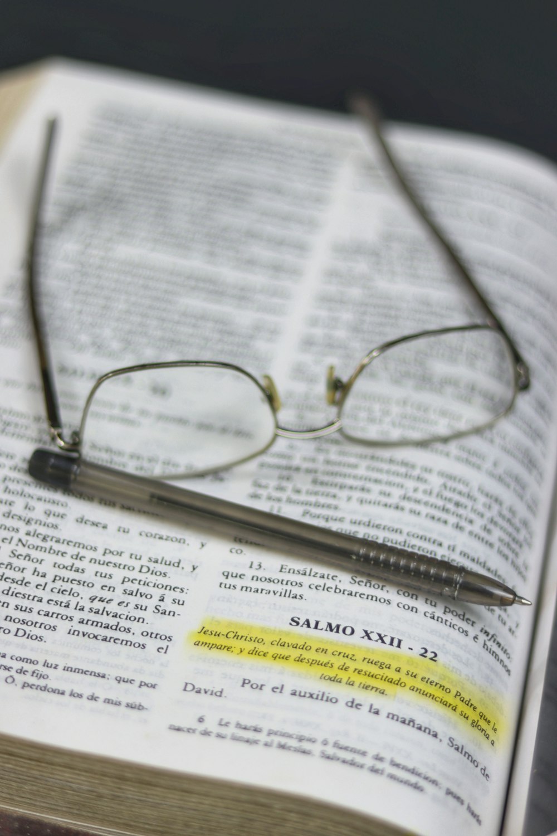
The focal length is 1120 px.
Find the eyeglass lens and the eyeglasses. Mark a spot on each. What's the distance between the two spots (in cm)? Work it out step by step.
Eyeglass lens: pixel (431, 388), depth ≈ 32.2 cm
Eyeglasses: pixel (249, 404), depth ≈ 31.4 cm
Gap across the image ≈ 5.3 cm
Depth gap = 32.2 - 31.4 = 0.8 cm
Straight-line distance = √(gap across the image² + depth gap²) = √(5.3² + 0.8²) = 5.4 cm
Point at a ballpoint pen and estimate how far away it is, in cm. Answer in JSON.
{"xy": [272, 528], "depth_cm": 28.7}
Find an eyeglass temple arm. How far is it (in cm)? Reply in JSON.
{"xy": [33, 294], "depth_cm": 33.0}
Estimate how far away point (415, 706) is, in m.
0.27
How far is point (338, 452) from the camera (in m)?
0.31
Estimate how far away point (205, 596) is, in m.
0.28
